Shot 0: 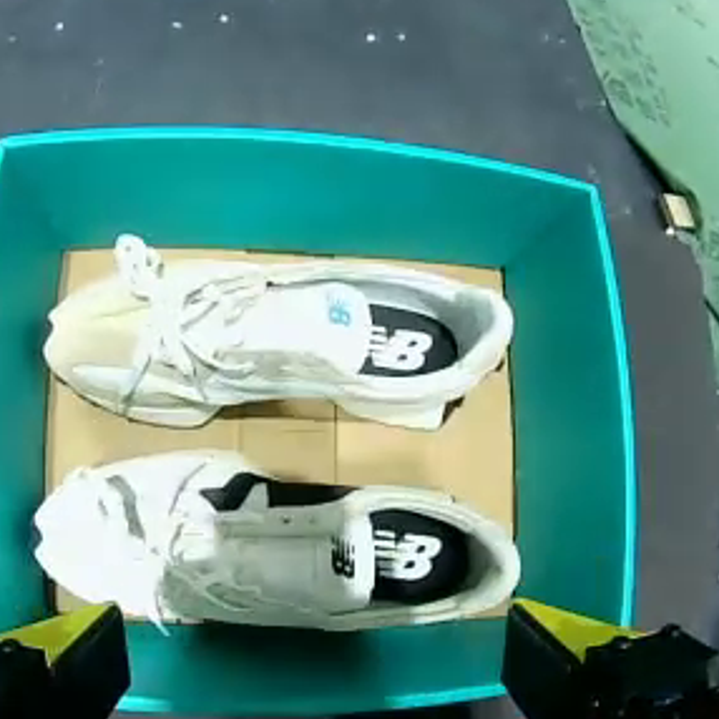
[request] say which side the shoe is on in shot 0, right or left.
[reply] left
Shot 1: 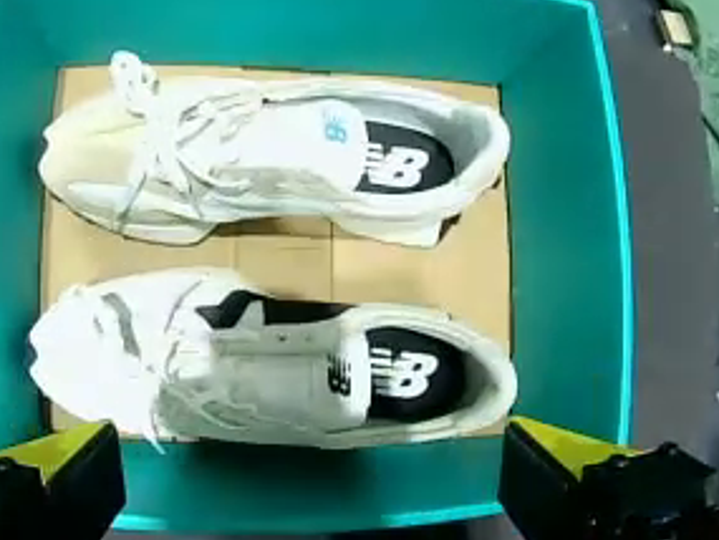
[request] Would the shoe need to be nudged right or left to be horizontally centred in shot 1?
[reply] right
